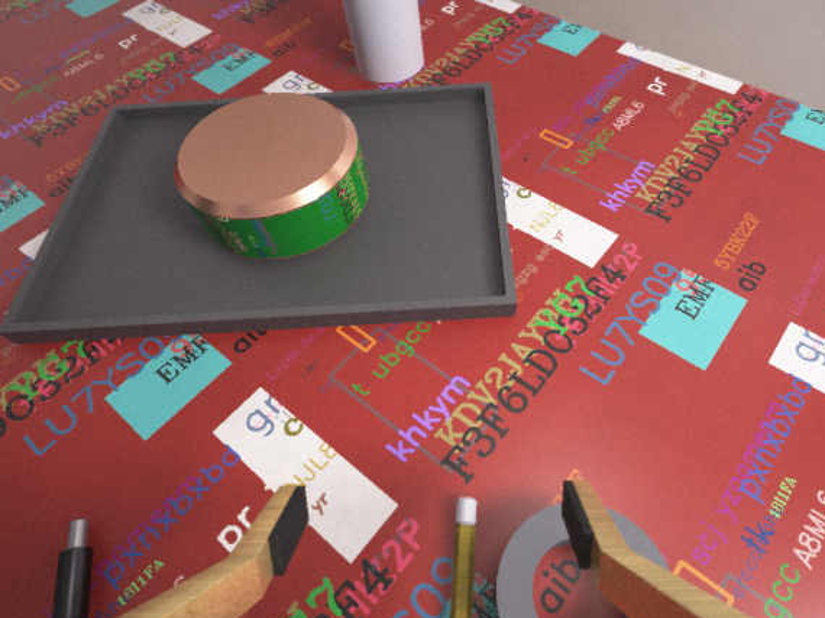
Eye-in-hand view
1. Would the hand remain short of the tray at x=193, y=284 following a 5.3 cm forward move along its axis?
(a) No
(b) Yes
b
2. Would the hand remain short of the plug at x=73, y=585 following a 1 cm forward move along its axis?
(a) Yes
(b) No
a
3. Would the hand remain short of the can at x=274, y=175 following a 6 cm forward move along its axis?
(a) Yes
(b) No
a
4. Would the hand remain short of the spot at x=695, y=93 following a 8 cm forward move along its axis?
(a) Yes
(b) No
a
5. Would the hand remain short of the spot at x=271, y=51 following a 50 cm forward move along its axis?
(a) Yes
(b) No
b
